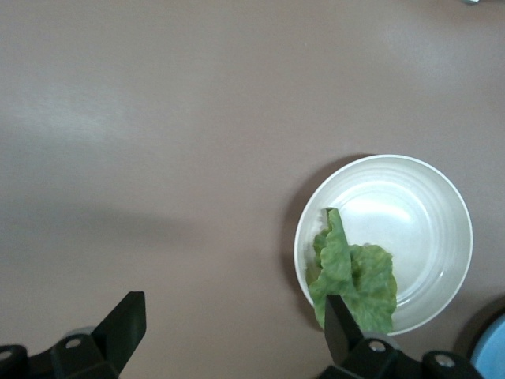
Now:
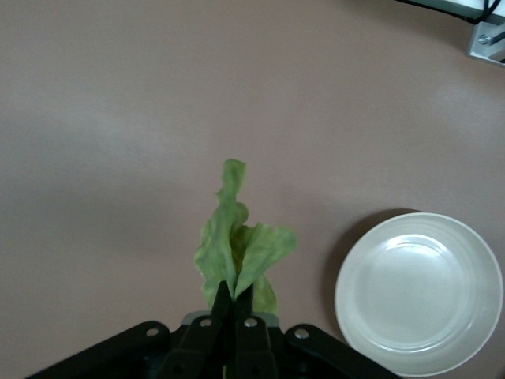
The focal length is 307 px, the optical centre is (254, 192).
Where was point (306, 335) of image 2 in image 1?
on the gripper
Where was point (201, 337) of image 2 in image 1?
on the gripper
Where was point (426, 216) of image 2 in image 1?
[381, 162]
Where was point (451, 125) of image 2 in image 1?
[397, 62]
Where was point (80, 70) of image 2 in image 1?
out of view
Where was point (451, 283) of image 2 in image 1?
[418, 233]
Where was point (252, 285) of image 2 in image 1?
on the gripper
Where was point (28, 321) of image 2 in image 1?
out of view
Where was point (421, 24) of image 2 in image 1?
out of view
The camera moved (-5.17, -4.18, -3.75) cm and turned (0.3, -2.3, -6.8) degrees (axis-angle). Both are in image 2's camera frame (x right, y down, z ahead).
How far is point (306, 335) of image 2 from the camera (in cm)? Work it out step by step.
Match in image 1: it moves with the camera, so can't triangulate
Estimated depth ≈ 10.8 cm
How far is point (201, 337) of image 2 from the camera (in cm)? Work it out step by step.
Match in image 1: it moves with the camera, so can't triangulate
Estimated depth ≈ 10.7 cm
